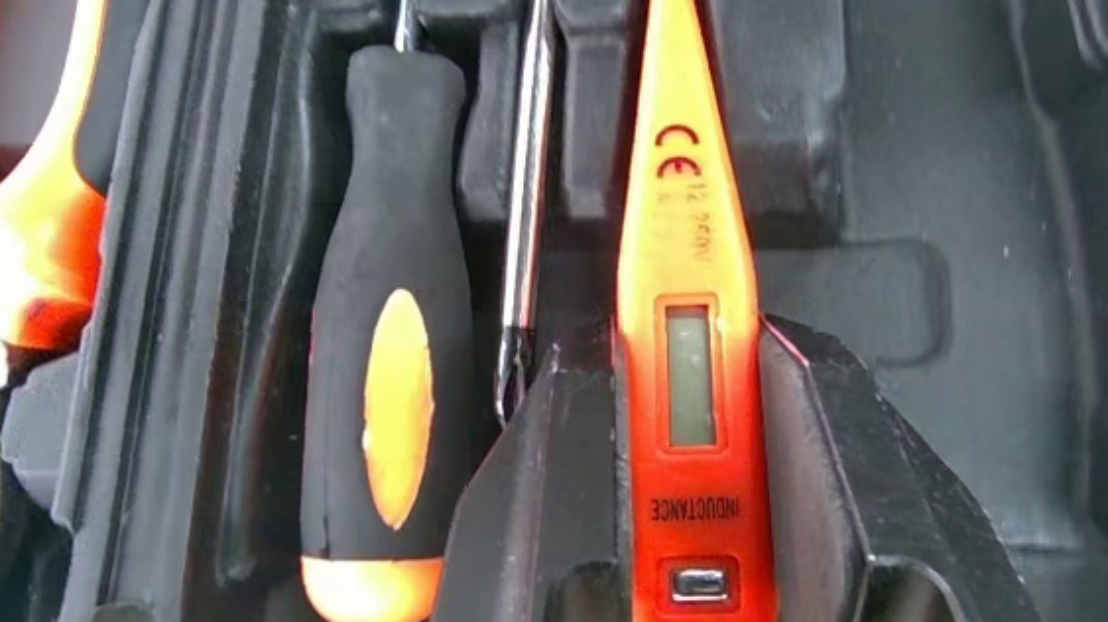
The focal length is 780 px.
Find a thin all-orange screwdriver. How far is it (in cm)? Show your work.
Position in the image: (672, 245)
Edge pixels: (619, 332), (760, 328)
Size in pixels = sqrt((760 - 619)**2 + (332 - 328)**2) = 141 px
Physical size ~ 1.7 cm
Distance = focal length * physical size / size in pixels = 780 * 1.7 / 141 = 9.4 cm
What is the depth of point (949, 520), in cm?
6.3
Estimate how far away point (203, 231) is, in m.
0.116
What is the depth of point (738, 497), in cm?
8.5
